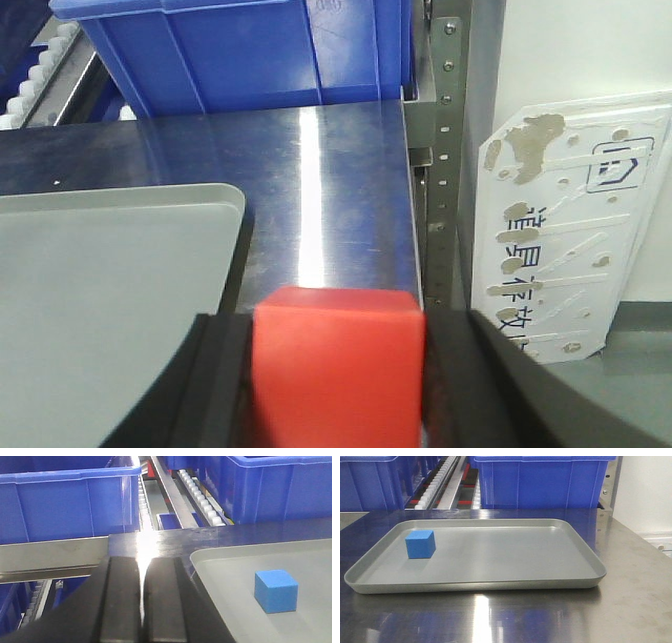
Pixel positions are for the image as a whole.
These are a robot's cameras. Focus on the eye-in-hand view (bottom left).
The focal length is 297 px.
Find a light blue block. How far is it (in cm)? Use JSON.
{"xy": [275, 591], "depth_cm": 28.9}
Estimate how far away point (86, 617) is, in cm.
7.8
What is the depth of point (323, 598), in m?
0.367
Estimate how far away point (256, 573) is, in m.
0.308
